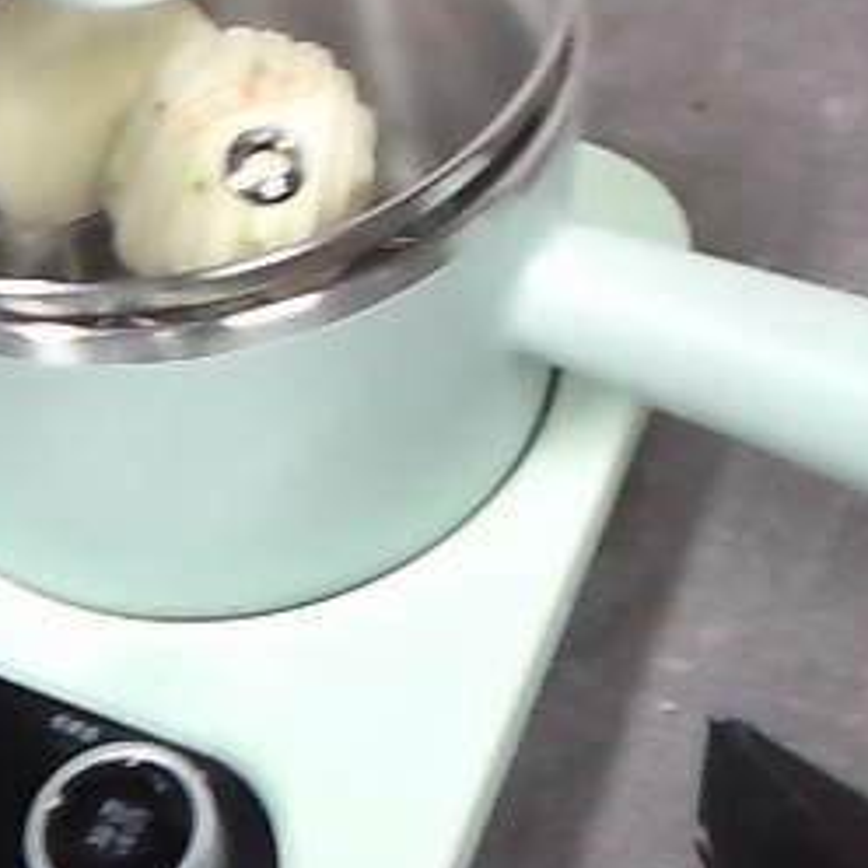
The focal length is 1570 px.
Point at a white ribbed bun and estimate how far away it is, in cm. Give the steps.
Position in the image: (246, 145)
Edges: (105, 176), (366, 111)
Span in the image = √((366 − 105)² + (176 − 111)²) = 269 px
Real span ≈ 5.5 cm
Distance from the camera = focal length × real span ÷ span in the image = 1570 × 5.5 ÷ 269 = 32.1 cm
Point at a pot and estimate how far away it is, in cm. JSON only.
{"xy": [239, 439], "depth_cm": 27.7}
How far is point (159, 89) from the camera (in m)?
0.32
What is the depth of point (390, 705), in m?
0.30
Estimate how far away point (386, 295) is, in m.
0.26
